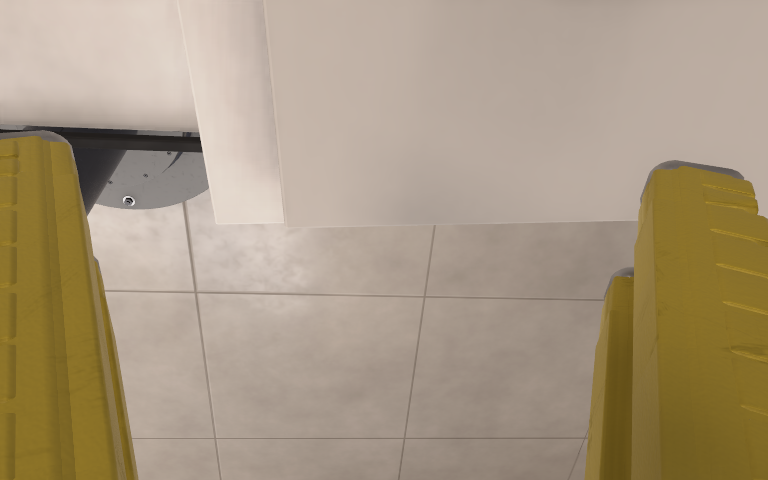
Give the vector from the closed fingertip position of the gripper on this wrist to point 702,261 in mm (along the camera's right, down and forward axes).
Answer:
(58, 7, -41)

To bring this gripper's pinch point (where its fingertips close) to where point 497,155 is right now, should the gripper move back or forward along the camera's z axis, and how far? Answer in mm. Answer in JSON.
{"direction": "forward", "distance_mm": 174}

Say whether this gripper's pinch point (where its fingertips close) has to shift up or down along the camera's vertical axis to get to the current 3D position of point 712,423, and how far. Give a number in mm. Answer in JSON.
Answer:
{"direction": "down", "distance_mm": 26}

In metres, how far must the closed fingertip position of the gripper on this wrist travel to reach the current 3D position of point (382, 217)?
0.19

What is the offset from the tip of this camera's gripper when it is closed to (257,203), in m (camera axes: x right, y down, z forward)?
(-0.075, -0.020, 0.241)

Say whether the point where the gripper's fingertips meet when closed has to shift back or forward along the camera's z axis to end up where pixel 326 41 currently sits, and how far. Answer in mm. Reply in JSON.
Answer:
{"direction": "forward", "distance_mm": 135}

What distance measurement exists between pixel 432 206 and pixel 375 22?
4.04 inches

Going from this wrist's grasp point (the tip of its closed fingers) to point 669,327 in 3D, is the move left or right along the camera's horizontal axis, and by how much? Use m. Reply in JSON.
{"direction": "right", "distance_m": 0.047}

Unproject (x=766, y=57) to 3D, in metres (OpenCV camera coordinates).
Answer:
(0.182, -0.087, 0.298)

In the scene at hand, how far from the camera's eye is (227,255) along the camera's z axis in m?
1.56

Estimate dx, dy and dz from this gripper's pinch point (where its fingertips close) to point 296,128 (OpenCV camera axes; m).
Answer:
(-0.039, -0.052, 0.159)

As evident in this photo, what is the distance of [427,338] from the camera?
1.76 meters

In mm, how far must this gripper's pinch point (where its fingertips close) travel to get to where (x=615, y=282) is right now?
62

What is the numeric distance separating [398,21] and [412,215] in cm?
10.4

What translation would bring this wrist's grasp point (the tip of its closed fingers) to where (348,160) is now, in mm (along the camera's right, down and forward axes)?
(-14, -37, 171)

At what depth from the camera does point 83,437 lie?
0.230 ft

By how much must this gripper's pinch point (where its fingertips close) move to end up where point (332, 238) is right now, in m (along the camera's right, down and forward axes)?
(-0.123, -0.001, 1.396)

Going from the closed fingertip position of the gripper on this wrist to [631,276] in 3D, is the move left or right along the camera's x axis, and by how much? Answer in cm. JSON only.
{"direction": "right", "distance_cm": 6.5}

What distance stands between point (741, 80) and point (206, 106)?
27.7cm

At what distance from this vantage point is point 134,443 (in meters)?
1.96
